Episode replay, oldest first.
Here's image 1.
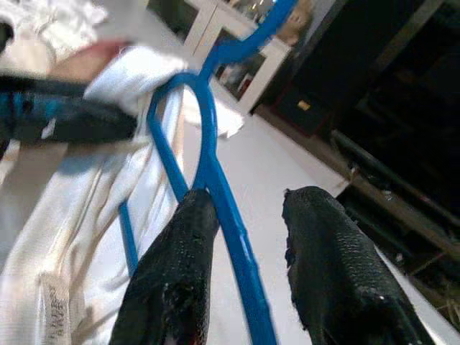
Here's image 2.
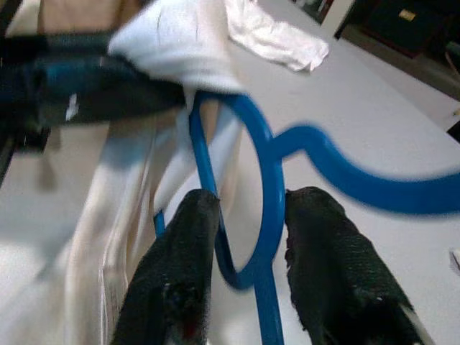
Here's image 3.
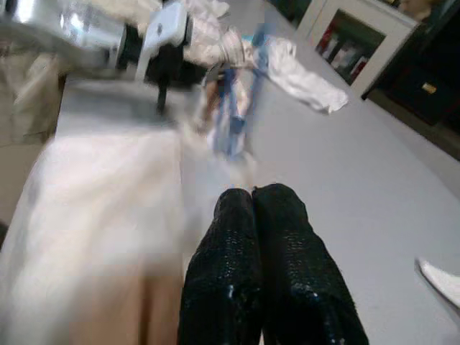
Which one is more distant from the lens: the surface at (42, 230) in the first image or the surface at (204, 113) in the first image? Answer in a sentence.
Between the surface at (42, 230) in the first image and the surface at (204, 113) in the first image, the more distant from the lens is the surface at (42, 230) in the first image.
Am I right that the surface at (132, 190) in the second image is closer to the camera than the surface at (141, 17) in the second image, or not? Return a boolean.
False
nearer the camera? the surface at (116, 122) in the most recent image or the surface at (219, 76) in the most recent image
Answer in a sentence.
Measured from the camera, the closer of the surface at (116, 122) in the most recent image and the surface at (219, 76) in the most recent image is the surface at (116, 122) in the most recent image.
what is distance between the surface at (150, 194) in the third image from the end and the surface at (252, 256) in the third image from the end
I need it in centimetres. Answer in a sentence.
As the crow flies, the surface at (150, 194) in the third image from the end to the surface at (252, 256) in the third image from the end is 8.8 cm.
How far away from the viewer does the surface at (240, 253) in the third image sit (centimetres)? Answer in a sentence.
Relative to the camera, the surface at (240, 253) in the third image sits at a depth of 6.1 cm.
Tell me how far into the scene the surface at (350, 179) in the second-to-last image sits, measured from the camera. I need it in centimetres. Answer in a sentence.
The surface at (350, 179) in the second-to-last image sits 7.0 cm from the camera.
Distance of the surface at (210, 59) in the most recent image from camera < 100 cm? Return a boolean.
True
